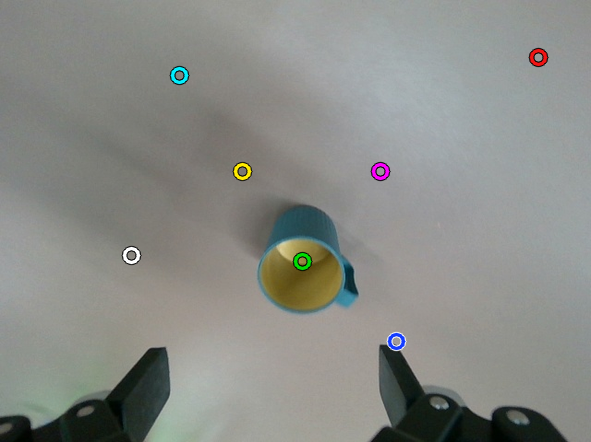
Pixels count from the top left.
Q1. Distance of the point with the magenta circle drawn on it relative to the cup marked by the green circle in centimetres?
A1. It comes to 13.7 cm.

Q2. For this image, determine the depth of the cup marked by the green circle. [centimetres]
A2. I'd estimate 42.0 cm.

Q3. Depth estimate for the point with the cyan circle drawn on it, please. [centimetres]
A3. Its depth is about 35.9 cm.

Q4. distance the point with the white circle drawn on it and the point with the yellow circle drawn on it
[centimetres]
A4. The distance is about 18.2 cm.

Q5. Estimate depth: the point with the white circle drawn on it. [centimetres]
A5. Around 44.0 cm.

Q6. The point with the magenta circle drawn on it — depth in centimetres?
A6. Maybe 38.1 cm.

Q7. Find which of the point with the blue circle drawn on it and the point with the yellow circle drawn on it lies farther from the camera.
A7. The point with the blue circle drawn on it, I'd say.

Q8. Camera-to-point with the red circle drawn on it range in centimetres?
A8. Close to 33.1 cm.

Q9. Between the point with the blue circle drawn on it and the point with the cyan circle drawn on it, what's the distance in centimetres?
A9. That's roughly 40.5 cm.

